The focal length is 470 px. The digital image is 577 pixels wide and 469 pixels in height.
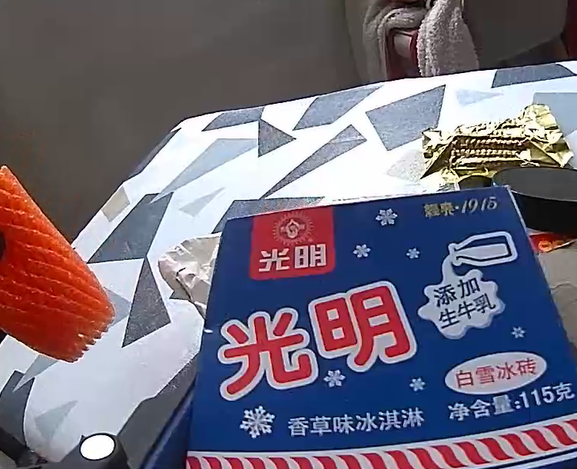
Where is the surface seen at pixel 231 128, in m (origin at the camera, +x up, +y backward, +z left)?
(0.163, -0.725, 0.092)

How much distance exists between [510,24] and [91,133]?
1.20 meters

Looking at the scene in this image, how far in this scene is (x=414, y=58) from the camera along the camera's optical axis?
3.274ft

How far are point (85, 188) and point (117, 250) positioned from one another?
101.3 centimetres

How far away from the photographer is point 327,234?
12.4 centimetres

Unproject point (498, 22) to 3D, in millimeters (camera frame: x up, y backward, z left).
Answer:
(428, -807, -400)

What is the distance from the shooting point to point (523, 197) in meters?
0.27

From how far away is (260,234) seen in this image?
0.13 meters

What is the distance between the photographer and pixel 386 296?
10.8 cm

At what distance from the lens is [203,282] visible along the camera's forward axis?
0.32m

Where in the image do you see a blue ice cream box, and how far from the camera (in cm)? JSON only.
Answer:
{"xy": [384, 350], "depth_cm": 9.9}

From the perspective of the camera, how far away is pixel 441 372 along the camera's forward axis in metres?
0.09

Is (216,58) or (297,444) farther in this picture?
(216,58)

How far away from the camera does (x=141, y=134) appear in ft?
4.55

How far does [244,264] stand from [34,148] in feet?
4.88

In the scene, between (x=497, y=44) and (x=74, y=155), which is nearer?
(x=497, y=44)

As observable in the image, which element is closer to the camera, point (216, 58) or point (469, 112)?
point (469, 112)

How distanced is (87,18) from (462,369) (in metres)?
1.41
